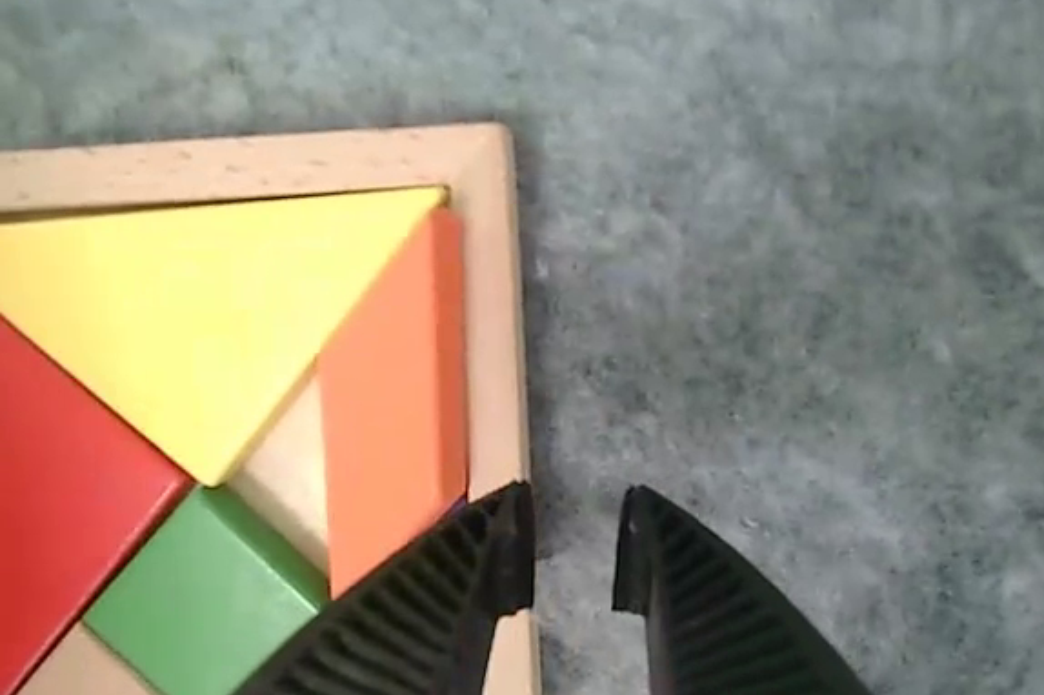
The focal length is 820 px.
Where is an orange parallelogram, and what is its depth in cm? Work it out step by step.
Position in the image: (391, 402)
Endpoints: (321, 401), (466, 398)
Size in pixels = sqrt((466 - 321)^2 + (401 - 398)^2) = 145 px
Real size ≈ 2.6 cm
Depth = focal length * real size / size in pixels = 820 * 2.6 / 145 = 14.7 cm
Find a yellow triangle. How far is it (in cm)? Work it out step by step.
Position in the image: (202, 301)
Endpoints: (218, 205), (237, 462)
Size in pixels = sqrt((237 - 218)^2 + (462 - 205)^2) = 258 px
Real size ≈ 4.7 cm
Depth = focal length * real size / size in pixels = 820 * 4.7 / 258 = 14.9 cm
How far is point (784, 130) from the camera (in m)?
0.144
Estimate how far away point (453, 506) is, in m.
0.147
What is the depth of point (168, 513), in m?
0.155
